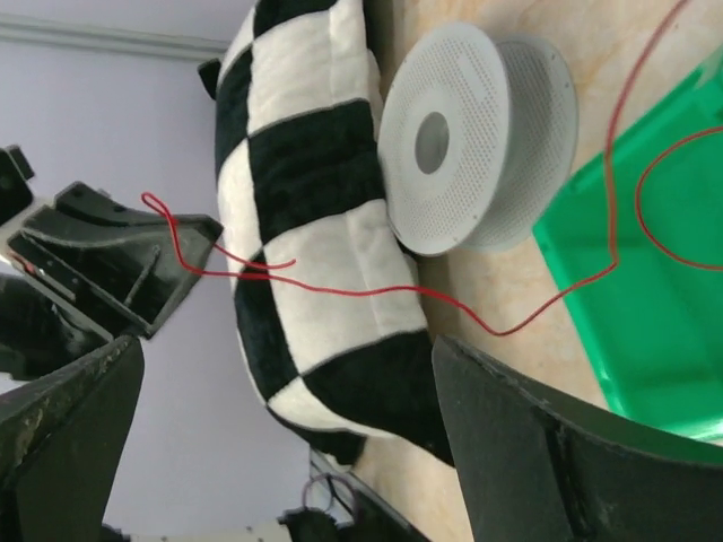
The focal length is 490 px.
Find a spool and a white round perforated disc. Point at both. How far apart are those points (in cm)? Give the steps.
Spool: pixel (478, 123), depth ≈ 37.6 cm
White round perforated disc: pixel (541, 149), depth ≈ 40.0 cm
Gap in the image plane ≈ 6.3 cm
Depth gap = 40.0 - 37.6 = 2.4 cm
Straight-line distance = √(gap in the image plane² + depth gap²) = √(6.3² + 2.4²) = 6.7 cm
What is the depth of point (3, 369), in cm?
35.0
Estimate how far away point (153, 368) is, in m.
0.852
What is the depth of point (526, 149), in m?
0.417
